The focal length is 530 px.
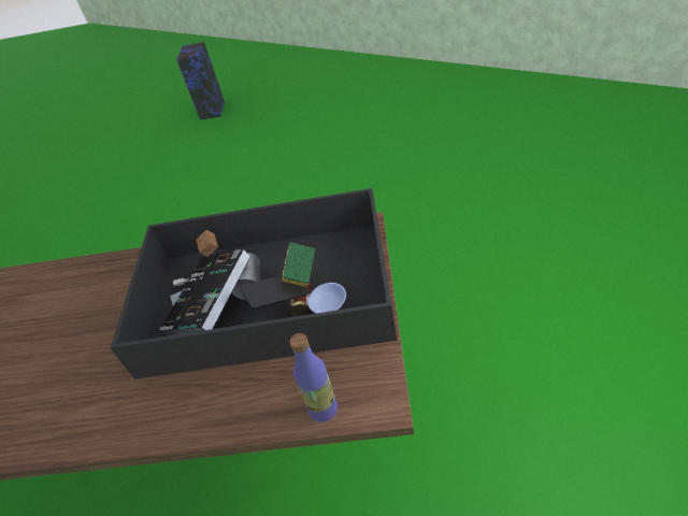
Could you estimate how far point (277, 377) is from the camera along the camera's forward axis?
1.15m

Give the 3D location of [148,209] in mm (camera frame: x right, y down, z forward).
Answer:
(-1012, -254, 2774)

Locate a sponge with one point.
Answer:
(298, 264)

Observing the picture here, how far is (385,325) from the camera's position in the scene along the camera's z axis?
1.13m

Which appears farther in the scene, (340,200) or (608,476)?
(608,476)

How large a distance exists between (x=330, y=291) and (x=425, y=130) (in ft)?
6.10

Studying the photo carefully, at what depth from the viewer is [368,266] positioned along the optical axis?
52.98 inches

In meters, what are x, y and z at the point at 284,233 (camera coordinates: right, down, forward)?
(-0.162, -0.066, 1.455)

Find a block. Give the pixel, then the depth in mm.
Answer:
(206, 243), 1348 mm

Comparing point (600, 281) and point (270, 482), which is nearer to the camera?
point (270, 482)

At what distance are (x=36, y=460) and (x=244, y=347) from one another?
1.571ft

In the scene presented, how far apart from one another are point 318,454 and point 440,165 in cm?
155.1

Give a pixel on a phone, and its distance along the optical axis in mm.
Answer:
(271, 291), 1216 mm

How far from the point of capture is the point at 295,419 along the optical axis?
107.5cm

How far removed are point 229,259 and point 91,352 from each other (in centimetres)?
39.8

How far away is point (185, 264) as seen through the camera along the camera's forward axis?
1.46 metres

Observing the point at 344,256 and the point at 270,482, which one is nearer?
the point at 344,256

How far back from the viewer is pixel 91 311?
54.82 inches

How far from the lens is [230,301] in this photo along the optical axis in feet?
4.38

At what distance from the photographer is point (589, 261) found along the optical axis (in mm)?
2057

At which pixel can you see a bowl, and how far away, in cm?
(327,298), 125.5 cm
